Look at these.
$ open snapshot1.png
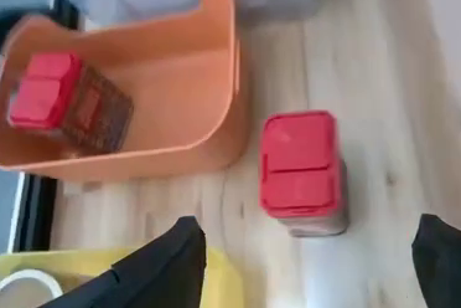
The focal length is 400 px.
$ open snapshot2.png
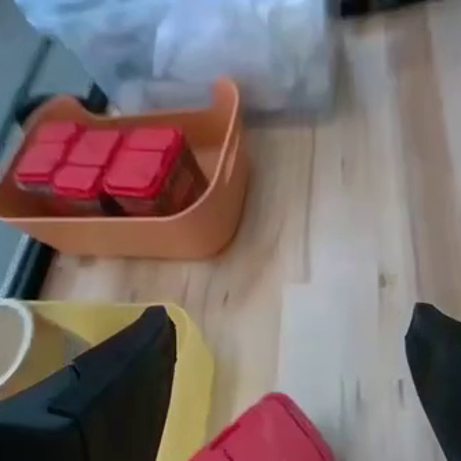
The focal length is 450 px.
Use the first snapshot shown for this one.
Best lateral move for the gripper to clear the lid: right.
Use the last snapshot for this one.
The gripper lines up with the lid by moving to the left.
